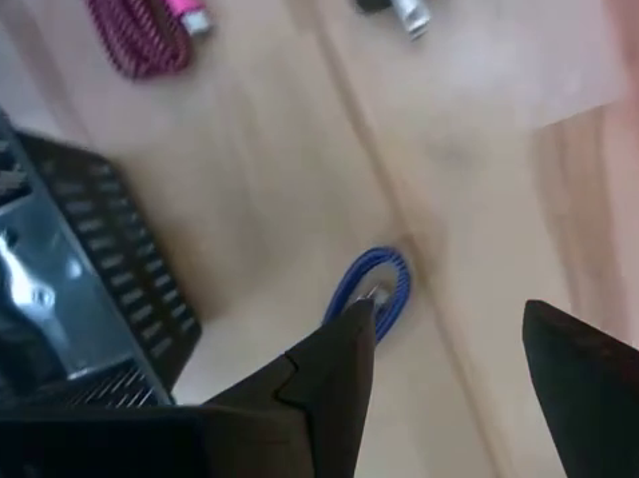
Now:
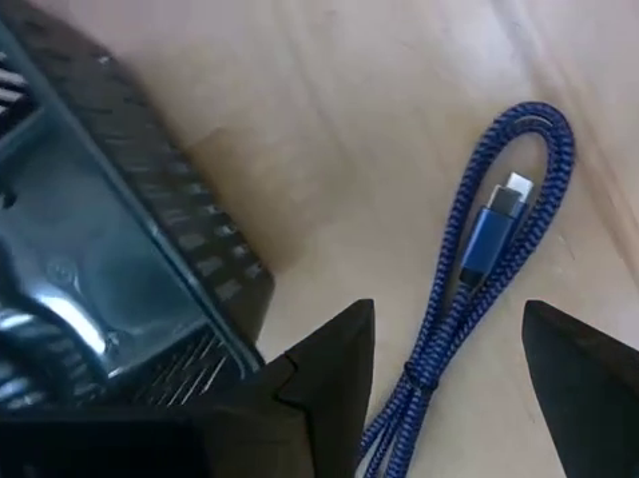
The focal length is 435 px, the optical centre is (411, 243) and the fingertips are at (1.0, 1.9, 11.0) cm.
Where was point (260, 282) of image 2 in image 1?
[189, 335]
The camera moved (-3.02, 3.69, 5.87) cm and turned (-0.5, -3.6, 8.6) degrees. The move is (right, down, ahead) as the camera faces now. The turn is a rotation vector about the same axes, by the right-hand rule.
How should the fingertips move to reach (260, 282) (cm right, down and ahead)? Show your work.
Match in image 1: (189, 335)
Lens distortion: small
Corrected for the turn = (189, 335) rotated by (0.5, 3.6, -8.6) degrees = (238, 358)
Disparity in y = 358 − 282 = 76 px
Pixels from centre = 358 − 243 = 115 px
Depth = (focal length × move down − pixels from centre × move ahead) / disparity = (435 × 3.69 − 115 × 5.87) / 76 = (1605.15 − 675.05) / 76 = 930.1 / 76 = 12.2 cm
Right of the camera = (x − centre x) × depth / focal length = (260 − 411) × 12.2 / 435 = -4.2 cm
Down from the camera = (y − centre y) × depth / focal length = (282 − 243) × 12.2 / 435 = 1.1 cm
From the fingertips = (right, down, depth) − fingertips = (-4.2, 1.1, 12.2) − (1.0, 1.9, 11.0) = (-5.2, -0.8, 1.2) cm
If I closed now, would that point be between the fingertips? no
